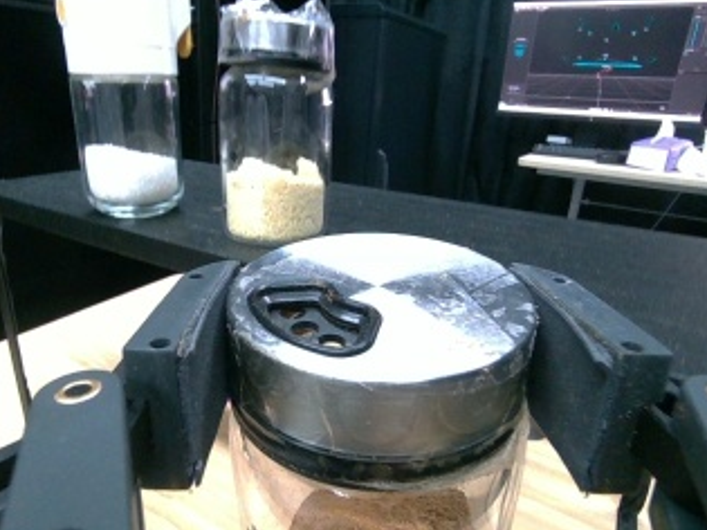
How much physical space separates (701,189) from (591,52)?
0.627 m

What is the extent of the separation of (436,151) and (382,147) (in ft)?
1.855

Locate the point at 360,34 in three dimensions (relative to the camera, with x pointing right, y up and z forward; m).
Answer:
(0.020, 0.718, 1.517)

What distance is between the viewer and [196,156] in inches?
60.27

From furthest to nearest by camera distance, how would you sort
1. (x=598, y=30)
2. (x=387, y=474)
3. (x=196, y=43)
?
(x=598, y=30)
(x=196, y=43)
(x=387, y=474)

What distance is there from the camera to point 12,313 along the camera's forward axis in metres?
0.374

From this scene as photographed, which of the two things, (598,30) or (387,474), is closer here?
(387,474)

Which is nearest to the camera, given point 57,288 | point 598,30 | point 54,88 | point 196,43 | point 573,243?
point 573,243

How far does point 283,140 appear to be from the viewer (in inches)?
9.22

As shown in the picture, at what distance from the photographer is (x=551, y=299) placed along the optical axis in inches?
3.18

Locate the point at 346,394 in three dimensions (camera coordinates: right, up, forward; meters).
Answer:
(-0.001, -0.016, 0.061)

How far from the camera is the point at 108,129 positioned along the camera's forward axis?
0.263m

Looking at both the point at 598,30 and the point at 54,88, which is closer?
the point at 54,88

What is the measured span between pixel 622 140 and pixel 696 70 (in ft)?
0.899

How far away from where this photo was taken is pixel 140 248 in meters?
0.265

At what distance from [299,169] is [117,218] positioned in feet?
0.408

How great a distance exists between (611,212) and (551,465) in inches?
61.21

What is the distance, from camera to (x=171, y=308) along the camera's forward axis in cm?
7.4

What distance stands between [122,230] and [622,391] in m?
0.265

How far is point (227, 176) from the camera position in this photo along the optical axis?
0.249m

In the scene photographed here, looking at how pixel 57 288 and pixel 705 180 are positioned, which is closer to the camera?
pixel 705 180

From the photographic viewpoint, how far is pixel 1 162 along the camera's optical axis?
1135mm

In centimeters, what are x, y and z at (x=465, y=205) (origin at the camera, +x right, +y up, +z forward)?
(8.3, 4.4, 36.7)
